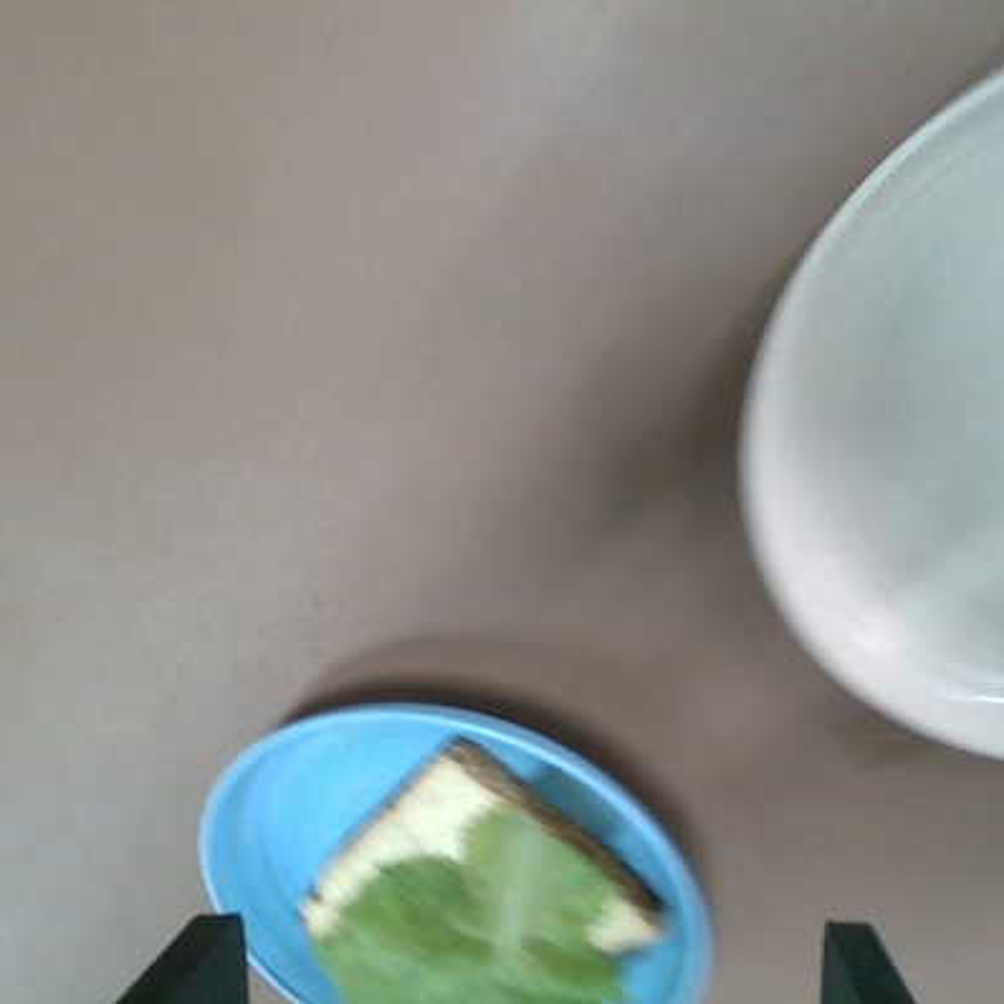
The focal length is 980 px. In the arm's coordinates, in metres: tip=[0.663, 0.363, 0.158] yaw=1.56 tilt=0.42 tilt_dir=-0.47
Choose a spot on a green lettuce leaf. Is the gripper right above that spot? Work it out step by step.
Green lettuce leaf: pixel (464, 962)
Going straight down, the gripper lands at: (670, 531)
Error right in the image ≈ -0.072 m
Error up in the image ≈ -0.175 m
Image right, in the arm's axes = (cos(yaw), sin(yaw)) = (cos(1.56), sin(1.56)) = (0.011, 1.000)
Image up, in the arm's axes = (-sin(yaw), cos(yaw)) = (-1.000, 0.011)
Move = error right × image right + error up × image up = -0.072 × (0.011, 1.000) + (-0.175) × (-1.000, 0.011) = (0.174, -0.074) m
Goal = tip + move = (0.663, 0.363) + (0.174, -0.074) = (0.837, 0.289) m
Distance to move = √(0.174² + (-0.074)²) = 0.189 m
Lined up (within 0.02 m)? 0.189 ≥ 0.02, so no
